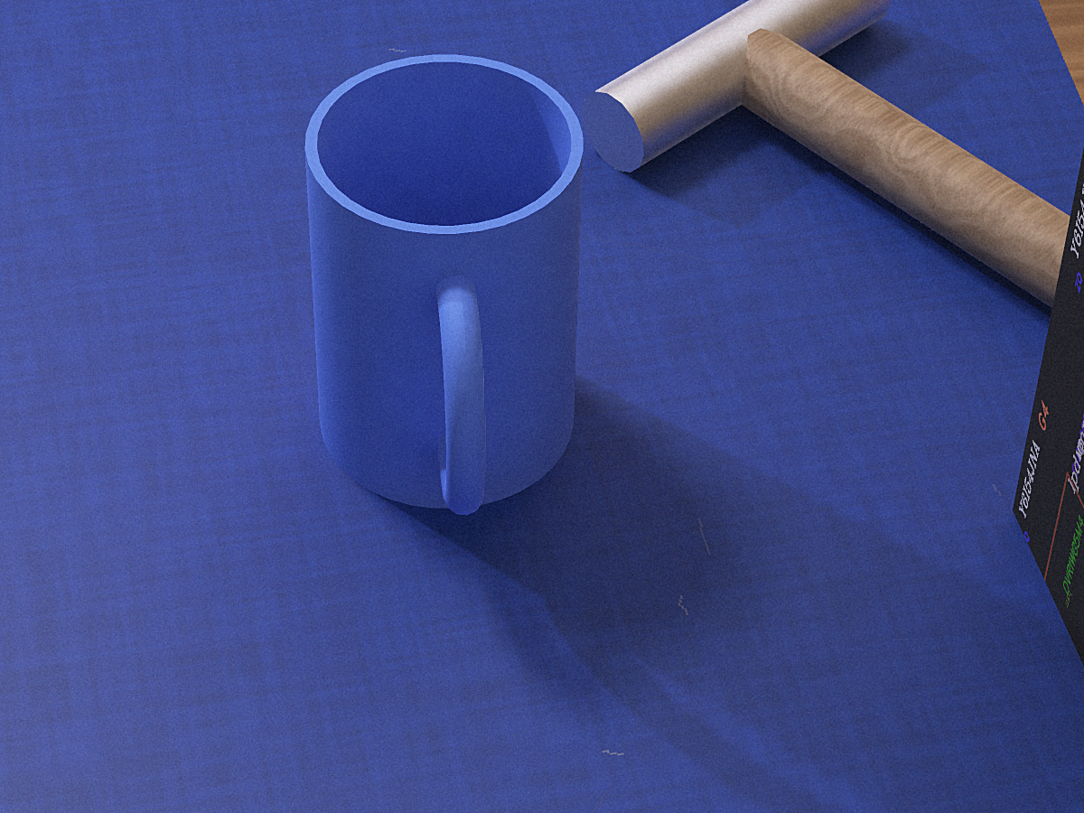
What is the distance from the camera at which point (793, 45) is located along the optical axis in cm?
87.6

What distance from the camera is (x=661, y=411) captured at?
0.799 metres

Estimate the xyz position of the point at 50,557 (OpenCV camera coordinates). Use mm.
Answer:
(-130, 40, 757)

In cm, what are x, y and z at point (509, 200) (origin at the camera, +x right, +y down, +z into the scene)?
(-0.9, -5.6, 77.6)

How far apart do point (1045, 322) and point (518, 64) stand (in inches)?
7.52

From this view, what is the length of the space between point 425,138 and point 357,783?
6.92 inches

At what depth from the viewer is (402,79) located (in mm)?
750

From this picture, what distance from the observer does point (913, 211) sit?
845mm

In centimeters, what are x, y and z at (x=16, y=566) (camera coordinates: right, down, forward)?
(-13.8, 4.2, 75.4)

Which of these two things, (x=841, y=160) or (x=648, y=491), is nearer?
(x=648, y=491)

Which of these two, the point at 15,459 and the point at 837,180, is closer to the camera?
the point at 15,459

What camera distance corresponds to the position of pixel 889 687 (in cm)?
73.0

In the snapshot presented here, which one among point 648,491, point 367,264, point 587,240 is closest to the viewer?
point 367,264

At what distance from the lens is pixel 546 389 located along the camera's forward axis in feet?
2.484

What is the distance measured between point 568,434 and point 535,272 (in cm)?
7.7

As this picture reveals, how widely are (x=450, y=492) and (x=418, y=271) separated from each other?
0.184ft

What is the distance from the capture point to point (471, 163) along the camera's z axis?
0.773 meters

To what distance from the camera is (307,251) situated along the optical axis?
2.765ft

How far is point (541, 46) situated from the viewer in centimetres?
91.3

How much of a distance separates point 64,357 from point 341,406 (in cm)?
9.5

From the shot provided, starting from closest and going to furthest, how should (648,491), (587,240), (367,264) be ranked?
(367,264) < (648,491) < (587,240)

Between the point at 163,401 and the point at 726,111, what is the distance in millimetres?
201
